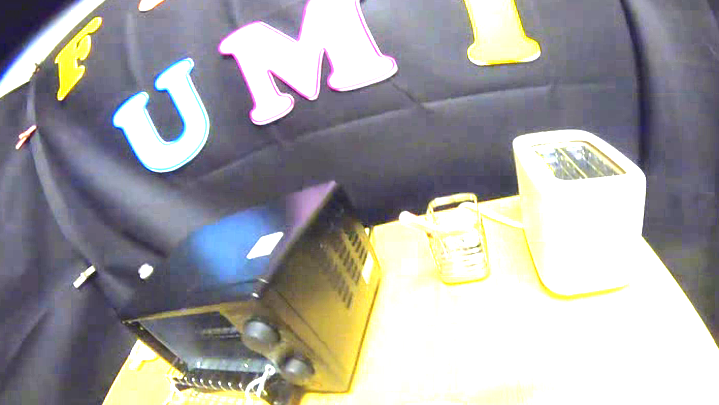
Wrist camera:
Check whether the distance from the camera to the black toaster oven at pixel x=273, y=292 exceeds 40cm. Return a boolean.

False

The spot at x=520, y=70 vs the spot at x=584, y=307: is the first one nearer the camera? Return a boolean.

False

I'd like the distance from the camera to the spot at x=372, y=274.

About 48cm

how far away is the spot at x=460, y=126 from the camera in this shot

About 72cm

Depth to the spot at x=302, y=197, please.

About 44cm

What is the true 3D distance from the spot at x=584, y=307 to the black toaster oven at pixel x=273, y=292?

About 33cm

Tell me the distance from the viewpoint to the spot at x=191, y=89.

About 76cm

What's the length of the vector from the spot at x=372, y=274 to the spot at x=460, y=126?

About 44cm

